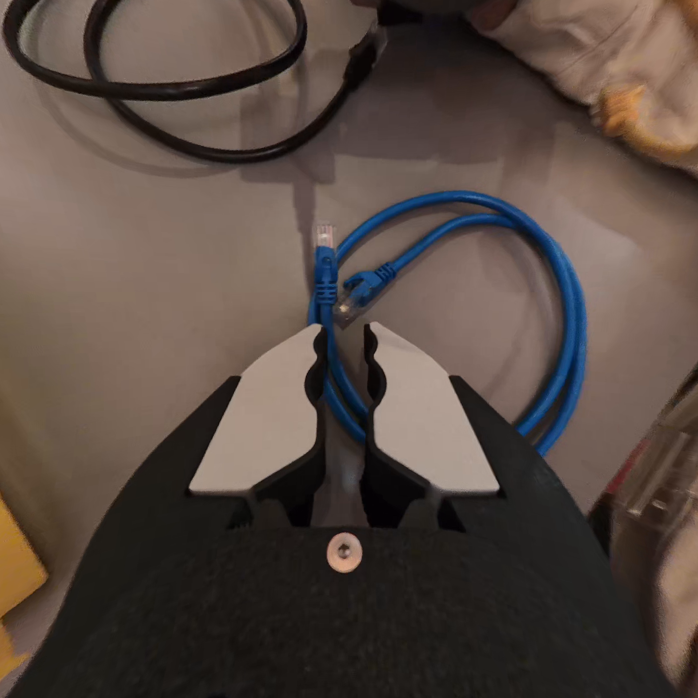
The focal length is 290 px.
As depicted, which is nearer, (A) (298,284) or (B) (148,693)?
(B) (148,693)

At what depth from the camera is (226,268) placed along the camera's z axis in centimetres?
15.9

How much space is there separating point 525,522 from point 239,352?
0.448 feet

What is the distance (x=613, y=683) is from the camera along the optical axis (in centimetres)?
3.7

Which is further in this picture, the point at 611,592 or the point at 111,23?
the point at 111,23

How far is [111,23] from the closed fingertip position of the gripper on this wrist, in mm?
234

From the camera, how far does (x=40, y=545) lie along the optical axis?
13.1 centimetres

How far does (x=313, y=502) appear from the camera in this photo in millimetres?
145

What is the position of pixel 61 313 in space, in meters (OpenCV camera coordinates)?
(-0.145, -0.018, 0.147)

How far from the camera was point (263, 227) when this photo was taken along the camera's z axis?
0.165 meters

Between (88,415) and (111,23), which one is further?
(111,23)

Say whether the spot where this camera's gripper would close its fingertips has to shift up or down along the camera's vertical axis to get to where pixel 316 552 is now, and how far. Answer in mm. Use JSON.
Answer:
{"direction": "down", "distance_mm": 44}

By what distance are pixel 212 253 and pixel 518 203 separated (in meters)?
0.186

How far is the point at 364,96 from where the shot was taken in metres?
0.185

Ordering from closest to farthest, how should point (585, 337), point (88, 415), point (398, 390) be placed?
point (398, 390) → point (88, 415) → point (585, 337)

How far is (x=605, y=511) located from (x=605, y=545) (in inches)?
1.02

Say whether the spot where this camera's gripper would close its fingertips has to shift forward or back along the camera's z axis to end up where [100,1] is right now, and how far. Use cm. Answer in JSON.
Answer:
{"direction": "forward", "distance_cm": 2.5}

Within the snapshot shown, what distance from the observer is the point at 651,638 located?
0.184 metres

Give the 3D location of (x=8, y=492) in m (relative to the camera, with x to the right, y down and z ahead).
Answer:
(-0.155, 0.065, 0.133)

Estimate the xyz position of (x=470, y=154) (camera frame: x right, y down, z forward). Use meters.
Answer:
(0.077, -0.123, 0.185)

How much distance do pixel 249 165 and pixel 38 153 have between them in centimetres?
11.1

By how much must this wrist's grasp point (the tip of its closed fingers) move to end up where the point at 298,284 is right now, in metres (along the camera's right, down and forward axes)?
(-0.027, -0.026, 0.019)

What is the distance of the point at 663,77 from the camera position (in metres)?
0.169

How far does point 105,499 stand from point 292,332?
0.116 meters

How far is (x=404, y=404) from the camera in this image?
0.274 ft

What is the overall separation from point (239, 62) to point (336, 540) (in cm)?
25.4

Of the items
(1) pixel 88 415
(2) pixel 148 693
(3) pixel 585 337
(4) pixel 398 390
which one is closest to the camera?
(2) pixel 148 693
